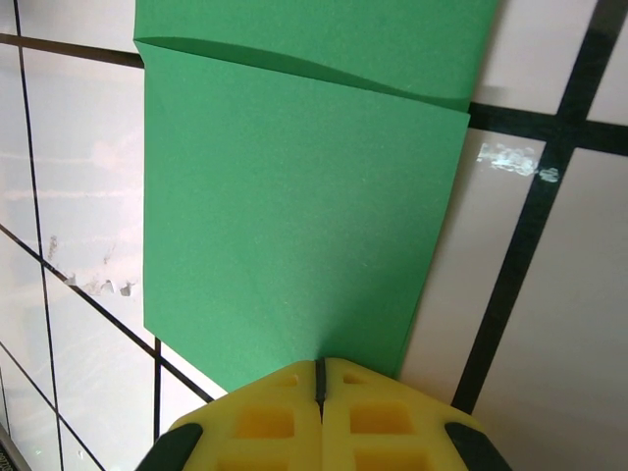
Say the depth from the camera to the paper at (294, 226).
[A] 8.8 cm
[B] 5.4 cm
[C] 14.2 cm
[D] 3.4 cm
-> [A]
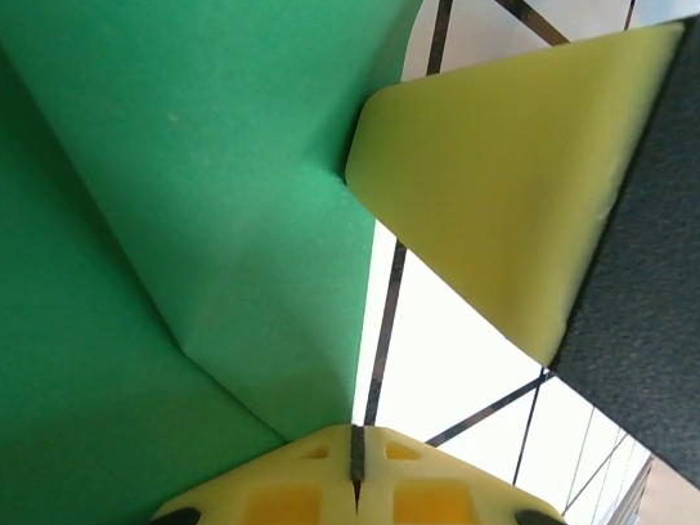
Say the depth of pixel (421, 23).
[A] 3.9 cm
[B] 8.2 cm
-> [B]
